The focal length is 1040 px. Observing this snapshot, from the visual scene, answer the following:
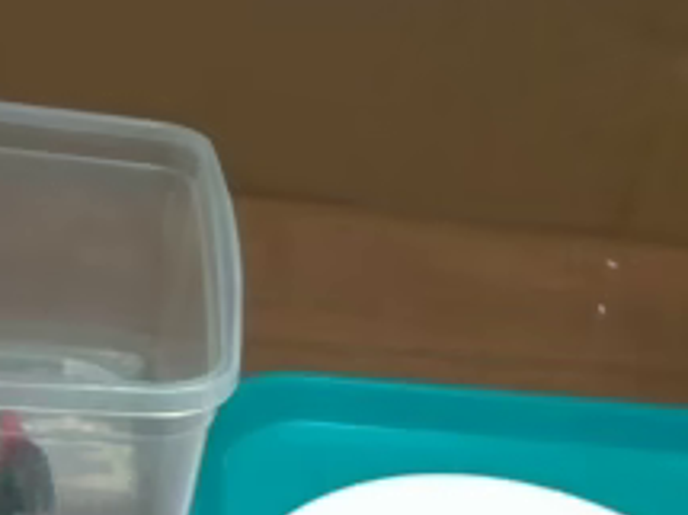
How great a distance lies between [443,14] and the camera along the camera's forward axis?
595 mm

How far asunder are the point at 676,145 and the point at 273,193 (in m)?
0.25

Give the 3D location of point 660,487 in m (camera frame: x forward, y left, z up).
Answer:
(0.421, -0.131, -0.095)

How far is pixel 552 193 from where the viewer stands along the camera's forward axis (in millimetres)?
651

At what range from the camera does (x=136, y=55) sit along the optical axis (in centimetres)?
58.5

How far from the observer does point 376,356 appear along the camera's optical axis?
0.48 metres

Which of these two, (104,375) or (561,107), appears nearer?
(104,375)

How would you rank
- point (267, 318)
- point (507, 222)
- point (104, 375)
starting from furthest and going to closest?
point (507, 222), point (267, 318), point (104, 375)

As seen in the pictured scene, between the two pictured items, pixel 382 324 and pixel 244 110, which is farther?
pixel 244 110

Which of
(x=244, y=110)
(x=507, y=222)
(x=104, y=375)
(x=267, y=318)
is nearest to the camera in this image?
(x=104, y=375)

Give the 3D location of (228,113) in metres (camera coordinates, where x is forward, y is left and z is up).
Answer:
(0.605, 0.065, 0.081)

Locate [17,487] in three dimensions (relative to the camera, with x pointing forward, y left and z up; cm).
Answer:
(24.2, 7.7, -5.4)

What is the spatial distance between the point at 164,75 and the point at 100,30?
0.04 metres

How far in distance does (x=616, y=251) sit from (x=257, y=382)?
32.2 centimetres

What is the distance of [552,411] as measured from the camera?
1.427 feet

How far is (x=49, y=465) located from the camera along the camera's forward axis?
0.24 meters

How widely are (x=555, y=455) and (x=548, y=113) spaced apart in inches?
10.40

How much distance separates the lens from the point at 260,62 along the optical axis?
1.951 ft

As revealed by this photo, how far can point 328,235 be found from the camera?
598mm

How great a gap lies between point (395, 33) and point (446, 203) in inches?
4.30

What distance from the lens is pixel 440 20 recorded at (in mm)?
596

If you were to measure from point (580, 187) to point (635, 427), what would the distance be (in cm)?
24.1

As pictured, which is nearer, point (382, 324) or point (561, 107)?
point (382, 324)
